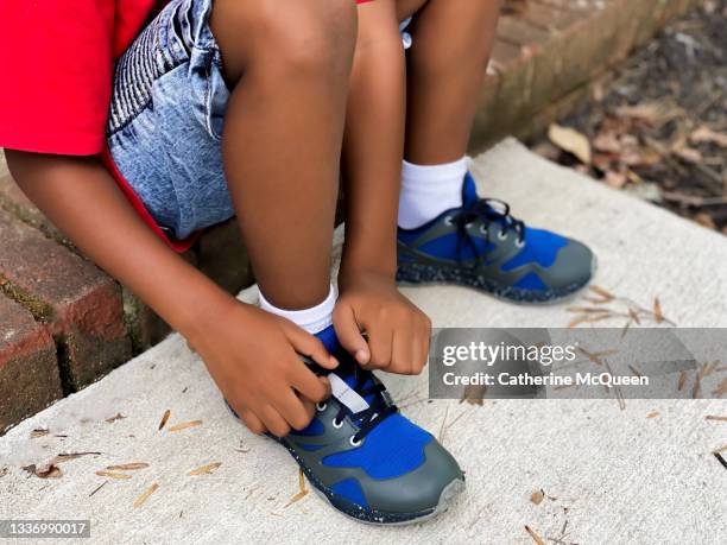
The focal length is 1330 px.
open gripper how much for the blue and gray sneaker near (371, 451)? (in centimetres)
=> About 9.4 cm, judging by the image.
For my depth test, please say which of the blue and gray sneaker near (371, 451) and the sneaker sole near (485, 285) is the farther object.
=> The sneaker sole is further.
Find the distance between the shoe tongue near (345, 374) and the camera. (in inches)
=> Around 43.8 in.
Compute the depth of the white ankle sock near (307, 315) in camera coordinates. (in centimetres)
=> About 108.3 cm.
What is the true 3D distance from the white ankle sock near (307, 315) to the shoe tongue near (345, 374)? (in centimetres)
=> 6.6 cm or so.
